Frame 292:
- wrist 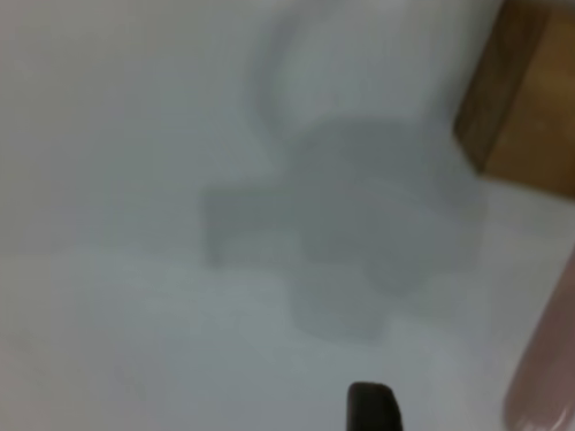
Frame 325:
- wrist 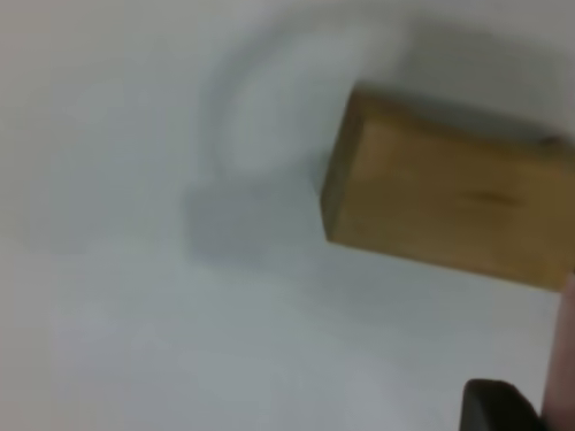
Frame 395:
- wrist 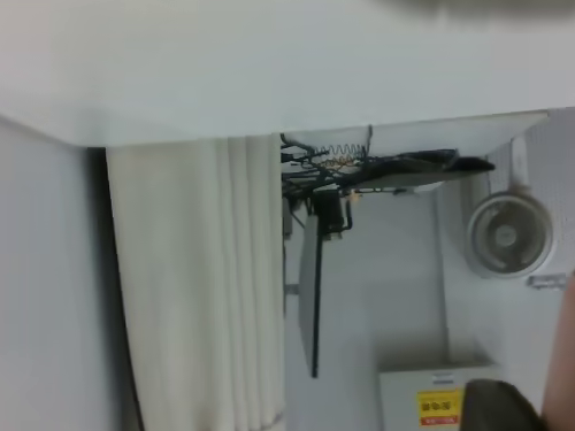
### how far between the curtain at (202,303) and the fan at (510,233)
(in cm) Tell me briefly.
Estimated: 210.7 cm.

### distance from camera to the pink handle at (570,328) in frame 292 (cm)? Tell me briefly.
Around 13.8 cm.

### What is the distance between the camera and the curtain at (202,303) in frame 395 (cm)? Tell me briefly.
70.4 cm from the camera.

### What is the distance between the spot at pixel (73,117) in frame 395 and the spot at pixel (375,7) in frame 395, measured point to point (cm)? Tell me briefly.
I'd say 29.0 cm.

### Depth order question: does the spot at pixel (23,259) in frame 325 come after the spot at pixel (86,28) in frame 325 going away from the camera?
Yes

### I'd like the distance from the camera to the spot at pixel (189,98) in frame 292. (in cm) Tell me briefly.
It's about 16.4 cm away.

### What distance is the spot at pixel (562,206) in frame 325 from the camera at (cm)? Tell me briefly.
16.8 cm from the camera.

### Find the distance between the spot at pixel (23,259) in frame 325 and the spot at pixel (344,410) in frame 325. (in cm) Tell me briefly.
Best guess: 10.9 cm.

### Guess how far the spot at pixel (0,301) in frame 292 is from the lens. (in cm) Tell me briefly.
The depth is 18.6 cm.

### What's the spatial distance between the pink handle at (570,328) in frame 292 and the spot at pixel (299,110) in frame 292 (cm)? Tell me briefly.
roughly 7.5 cm

